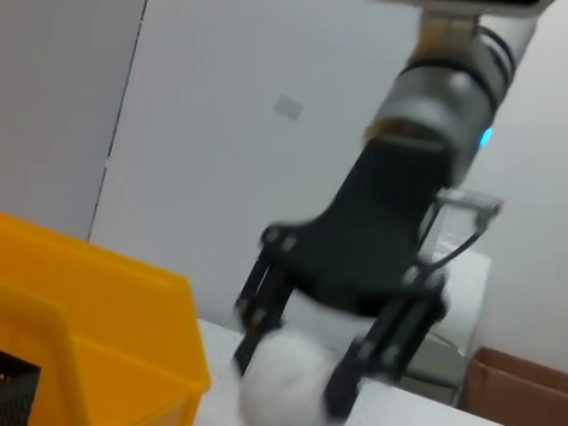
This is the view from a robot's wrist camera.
Q: Looking at this photo, what's the depth of the point at (526, 201), in meters?
A: 2.80 metres
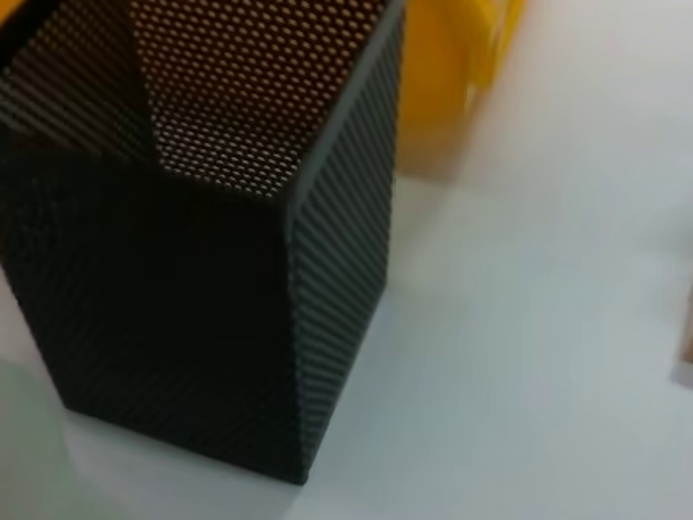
Q: Looking at this photo, what's the depth of the point at (329, 174), in meters?
A: 0.19 metres
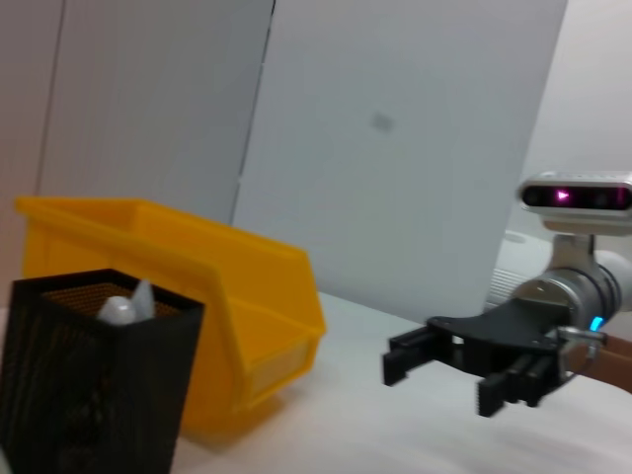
Q: Looking at this photo, what's the depth of the point at (135, 342), in meters?
A: 0.29 metres
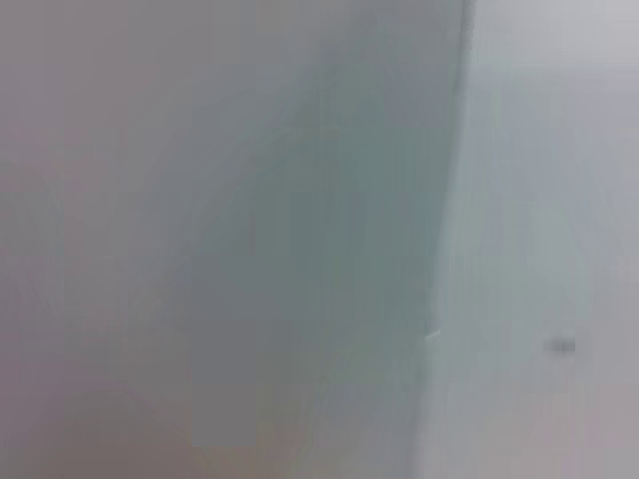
Q: Looking at this photo, what's the depth of the point at (395, 120), in meters?
A: 0.79 metres
